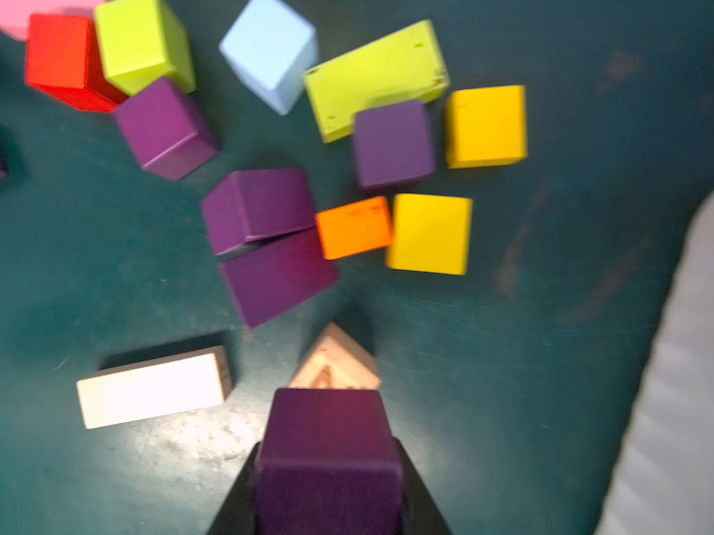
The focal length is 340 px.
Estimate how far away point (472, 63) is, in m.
0.166
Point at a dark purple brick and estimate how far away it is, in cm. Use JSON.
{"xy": [275, 277], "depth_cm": 15.2}
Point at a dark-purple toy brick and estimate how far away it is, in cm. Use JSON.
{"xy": [393, 132], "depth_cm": 14.1}
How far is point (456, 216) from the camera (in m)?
0.141
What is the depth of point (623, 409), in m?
0.166
